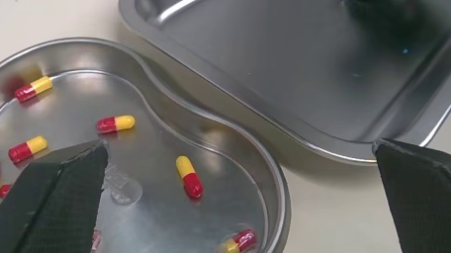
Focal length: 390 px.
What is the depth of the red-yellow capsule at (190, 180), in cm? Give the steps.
Real size: about 2.3 cm
Endpoints: (181, 156), (197, 198)
Size in pixels = sqrt((197 - 181)^2 + (198 - 156)^2) = 45 px
Distance from the camera = focal length * real size / size in pixels = 390 * 2.3 / 45 = 19.9 cm
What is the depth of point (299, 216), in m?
0.177
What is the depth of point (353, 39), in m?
0.271
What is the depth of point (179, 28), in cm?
27.4
